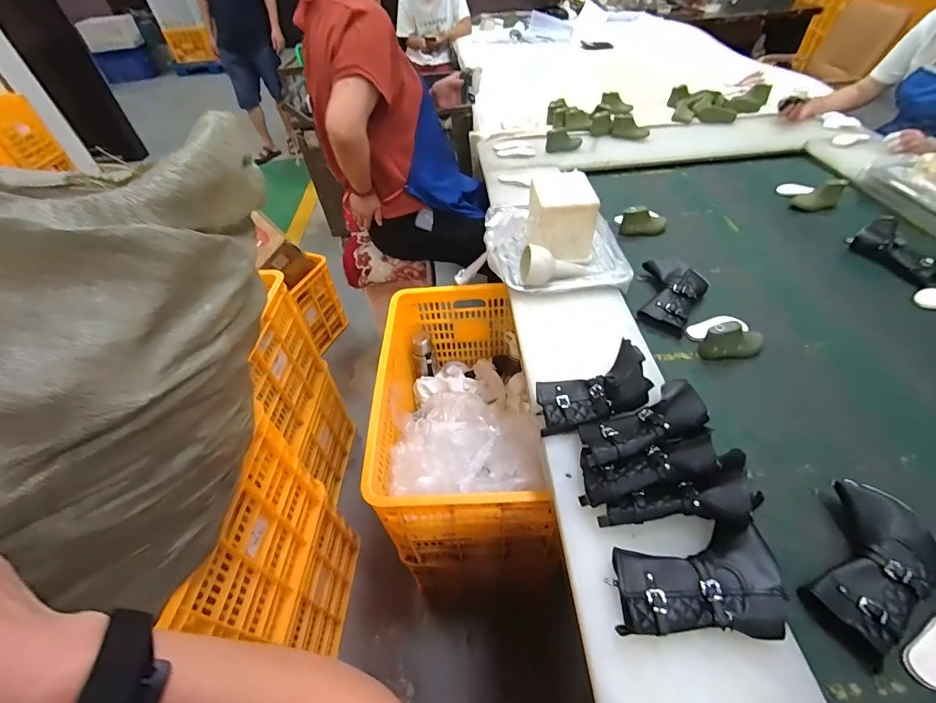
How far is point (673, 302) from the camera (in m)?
0.91
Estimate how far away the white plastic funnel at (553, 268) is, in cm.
90.3
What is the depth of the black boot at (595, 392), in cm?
69.6
